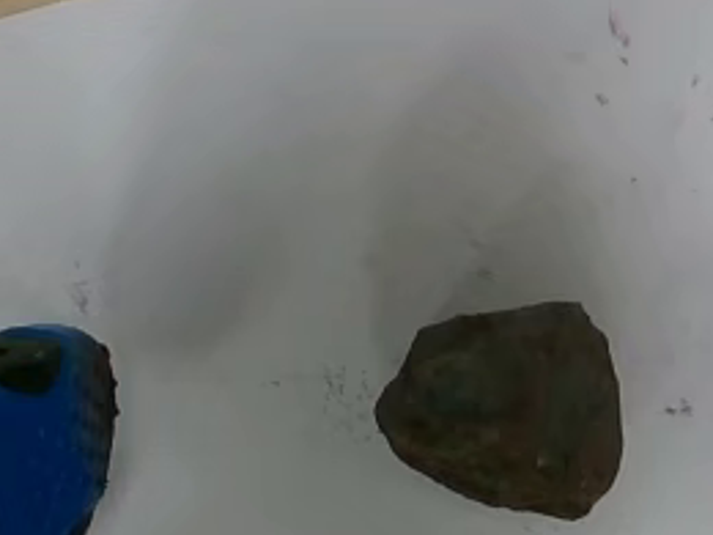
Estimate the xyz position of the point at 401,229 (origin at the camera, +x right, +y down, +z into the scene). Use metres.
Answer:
(0.005, -0.004, 0.115)

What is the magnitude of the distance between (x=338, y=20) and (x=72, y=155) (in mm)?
31

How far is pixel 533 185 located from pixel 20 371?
0.05 meters

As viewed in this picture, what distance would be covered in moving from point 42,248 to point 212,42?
0.03 meters

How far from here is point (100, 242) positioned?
118 mm

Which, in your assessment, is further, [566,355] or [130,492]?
[130,492]

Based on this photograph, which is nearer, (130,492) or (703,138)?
(703,138)

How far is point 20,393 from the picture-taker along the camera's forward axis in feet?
0.33

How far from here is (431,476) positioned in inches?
4.57

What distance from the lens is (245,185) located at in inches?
4.50

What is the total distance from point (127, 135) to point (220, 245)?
1.5 cm

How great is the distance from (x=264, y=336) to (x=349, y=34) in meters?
0.03

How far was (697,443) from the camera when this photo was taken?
0.12 meters

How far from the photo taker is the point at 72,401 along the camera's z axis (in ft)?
0.35

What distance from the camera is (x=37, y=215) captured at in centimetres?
11.8

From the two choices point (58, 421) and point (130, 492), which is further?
point (130, 492)

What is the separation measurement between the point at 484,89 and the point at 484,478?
0.129 feet

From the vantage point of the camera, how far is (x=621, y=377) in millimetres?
119

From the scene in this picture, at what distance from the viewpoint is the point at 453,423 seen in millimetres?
105

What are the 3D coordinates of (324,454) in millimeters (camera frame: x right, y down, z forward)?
(-4, 22, 126)

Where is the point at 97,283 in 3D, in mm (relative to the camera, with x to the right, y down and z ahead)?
(-28, 2, 120)
